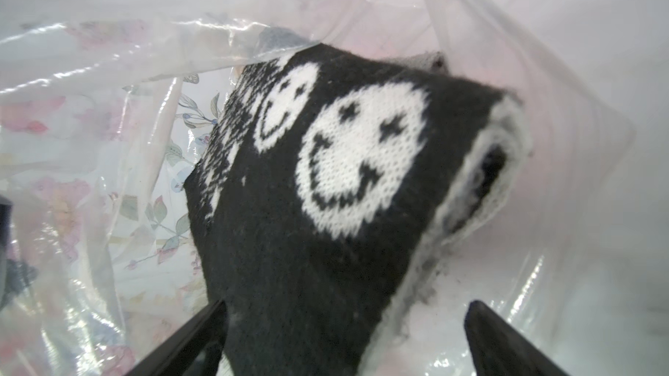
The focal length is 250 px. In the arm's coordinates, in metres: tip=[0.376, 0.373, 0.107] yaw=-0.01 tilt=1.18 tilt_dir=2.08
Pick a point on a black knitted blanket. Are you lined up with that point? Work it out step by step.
Black knitted blanket: at (305, 232)
Where the gripper would land if lowered vertically: (461, 316)
Offset right in the picture ≈ -0.010 m
Offset up in the picture ≈ 0.031 m
Picture right, in the arm's axes = (cos(yaw), sin(yaw)) = (cos(-0.01), sin(-0.01)) = (1.000, -0.010)
Picture up, in the arm's axes = (-sin(yaw), cos(yaw)) = (0.010, 1.000)
Move = offset right × picture right + offset up × picture up = -0.010 × (1.000, -0.010) + 0.031 × (0.010, 1.000) = (-0.010, 0.031) m
New position = tip + move = (0.376, 0.373) + (-0.010, 0.031) = (0.366, 0.404) m
Distance to move = √((-0.010)² + 0.031²) = 0.033 m
Lined up (within 0.02 m)? 0.033 ≥ 0.02, so no
